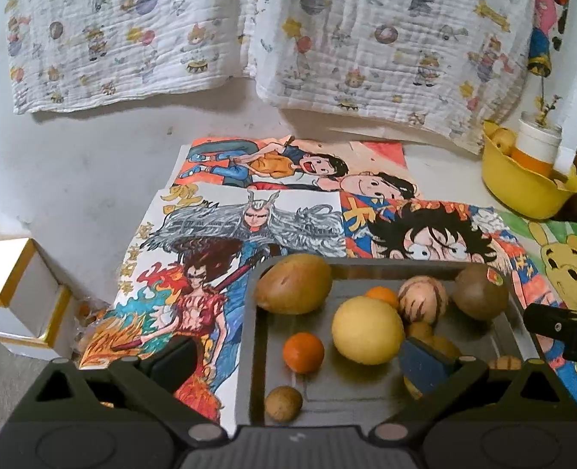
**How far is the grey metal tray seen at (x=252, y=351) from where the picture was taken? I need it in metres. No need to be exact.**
The distance between the lens and the grey metal tray seen at (x=252, y=351) is 0.25 m.

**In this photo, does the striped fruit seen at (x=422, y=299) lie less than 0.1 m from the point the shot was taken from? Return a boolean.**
false

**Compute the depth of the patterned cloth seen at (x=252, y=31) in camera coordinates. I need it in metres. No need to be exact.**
From where the picture was taken, the patterned cloth seen at (x=252, y=31) is about 0.40 m away.

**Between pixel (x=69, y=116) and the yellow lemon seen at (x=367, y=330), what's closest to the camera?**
Between pixel (x=69, y=116) and the yellow lemon seen at (x=367, y=330), the one that comes first in depth is the yellow lemon seen at (x=367, y=330).

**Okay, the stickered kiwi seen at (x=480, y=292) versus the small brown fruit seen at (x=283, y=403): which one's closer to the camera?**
The stickered kiwi seen at (x=480, y=292) and the small brown fruit seen at (x=283, y=403) differ in depth, and the closer of them is the small brown fruit.

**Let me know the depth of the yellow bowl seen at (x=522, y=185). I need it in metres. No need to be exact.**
In this image, the depth of the yellow bowl seen at (x=522, y=185) is roughly 0.39 m.

